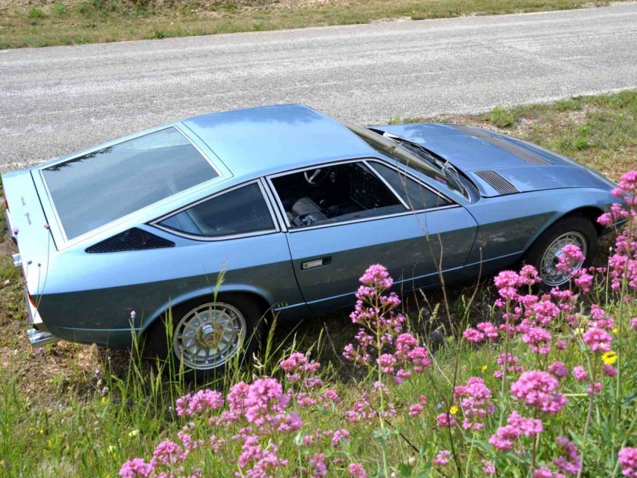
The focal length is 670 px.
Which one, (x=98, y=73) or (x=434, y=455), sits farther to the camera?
(x=98, y=73)

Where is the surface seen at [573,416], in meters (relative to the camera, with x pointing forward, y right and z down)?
(2.51, 0.95, 0.66)

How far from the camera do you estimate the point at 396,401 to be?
401 cm

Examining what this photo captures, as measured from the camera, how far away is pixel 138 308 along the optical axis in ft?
12.9

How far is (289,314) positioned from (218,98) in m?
5.98

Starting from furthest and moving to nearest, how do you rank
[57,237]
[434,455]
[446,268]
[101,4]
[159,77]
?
[101,4] → [159,77] → [446,268] → [57,237] → [434,455]

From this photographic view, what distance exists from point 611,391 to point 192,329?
254 cm

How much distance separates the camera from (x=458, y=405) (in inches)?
117

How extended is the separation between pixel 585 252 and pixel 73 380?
12.9 feet

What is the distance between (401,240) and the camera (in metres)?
4.58

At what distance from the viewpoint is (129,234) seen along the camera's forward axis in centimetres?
394

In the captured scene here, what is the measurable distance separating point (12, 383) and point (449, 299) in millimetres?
3495

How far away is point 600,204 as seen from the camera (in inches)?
203

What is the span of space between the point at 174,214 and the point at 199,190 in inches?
8.7

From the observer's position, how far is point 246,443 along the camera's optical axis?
221 centimetres

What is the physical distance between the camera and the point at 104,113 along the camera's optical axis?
29.9ft

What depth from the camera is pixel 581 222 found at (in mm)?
5203

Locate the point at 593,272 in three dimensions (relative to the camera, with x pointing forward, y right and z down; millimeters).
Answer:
(5474, 2243, 277)

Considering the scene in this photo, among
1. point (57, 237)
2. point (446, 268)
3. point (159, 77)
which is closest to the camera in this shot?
point (57, 237)

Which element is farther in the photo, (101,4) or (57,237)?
(101,4)

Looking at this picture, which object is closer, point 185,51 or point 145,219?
point 145,219

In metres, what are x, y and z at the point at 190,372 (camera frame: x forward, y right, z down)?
(4.32, -0.82, 0.86)

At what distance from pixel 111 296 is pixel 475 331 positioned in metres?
2.21
